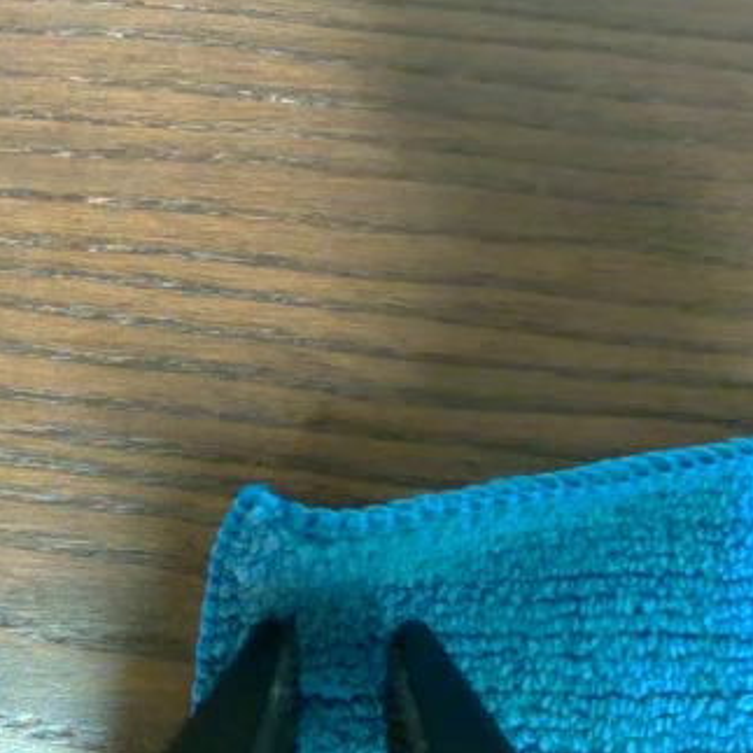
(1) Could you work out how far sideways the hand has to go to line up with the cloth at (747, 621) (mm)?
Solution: Right 54 mm
